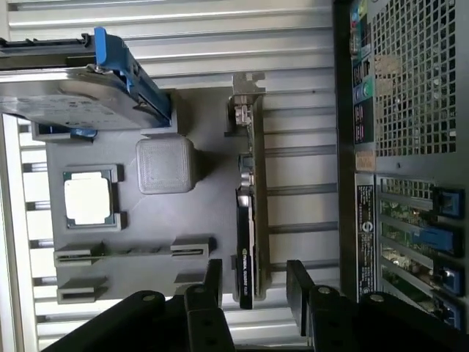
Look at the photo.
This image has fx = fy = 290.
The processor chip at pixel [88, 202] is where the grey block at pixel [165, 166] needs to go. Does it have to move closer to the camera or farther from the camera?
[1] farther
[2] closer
1
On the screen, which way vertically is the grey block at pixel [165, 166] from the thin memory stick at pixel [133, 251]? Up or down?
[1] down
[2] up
2
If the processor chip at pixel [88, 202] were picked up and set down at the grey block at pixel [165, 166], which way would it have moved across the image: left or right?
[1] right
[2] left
1
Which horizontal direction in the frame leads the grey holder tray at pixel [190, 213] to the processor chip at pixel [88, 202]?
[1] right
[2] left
2
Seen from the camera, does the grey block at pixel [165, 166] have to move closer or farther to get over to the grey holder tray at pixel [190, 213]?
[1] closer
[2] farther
2
